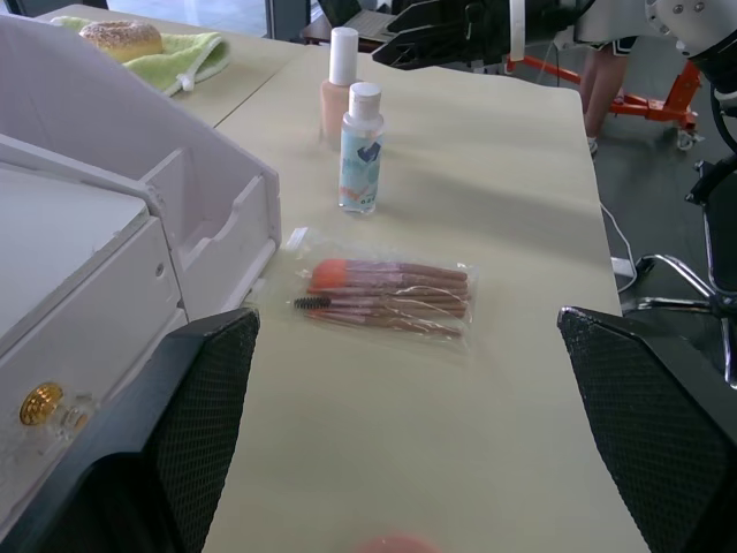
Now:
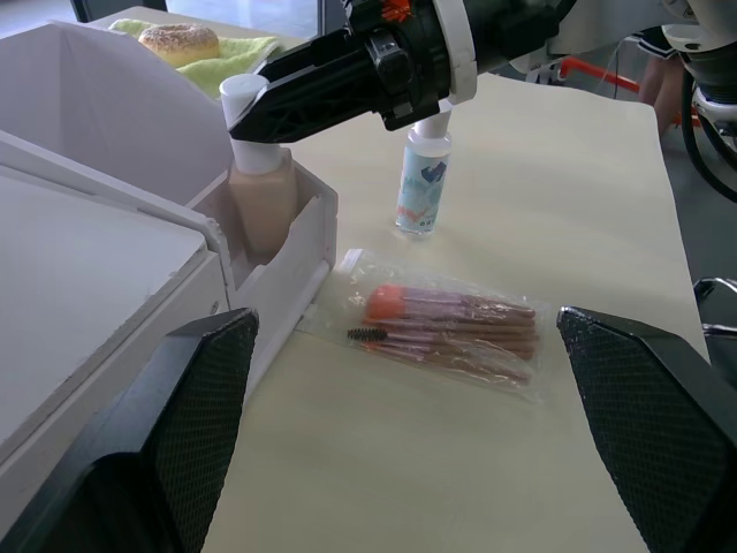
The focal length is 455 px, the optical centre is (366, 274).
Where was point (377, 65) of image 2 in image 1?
moved
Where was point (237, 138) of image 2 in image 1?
moved
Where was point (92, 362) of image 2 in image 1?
[44, 307]
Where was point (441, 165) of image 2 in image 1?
[375, 145]
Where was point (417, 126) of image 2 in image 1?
[351, 110]
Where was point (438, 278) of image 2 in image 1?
[378, 250]
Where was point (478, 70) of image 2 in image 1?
moved
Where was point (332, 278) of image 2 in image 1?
[279, 255]
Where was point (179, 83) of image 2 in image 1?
[118, 72]
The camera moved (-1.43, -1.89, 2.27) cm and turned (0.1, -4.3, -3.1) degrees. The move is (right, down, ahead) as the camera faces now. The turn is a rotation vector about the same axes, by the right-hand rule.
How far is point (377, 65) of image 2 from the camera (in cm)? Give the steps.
Match in image 1: it moved, so can't triangulate
Depth by eye ≈ 18.9 cm
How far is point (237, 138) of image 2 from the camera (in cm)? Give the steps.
Match in image 1: it moved, so can't triangulate
Depth by eye ≈ 21.8 cm
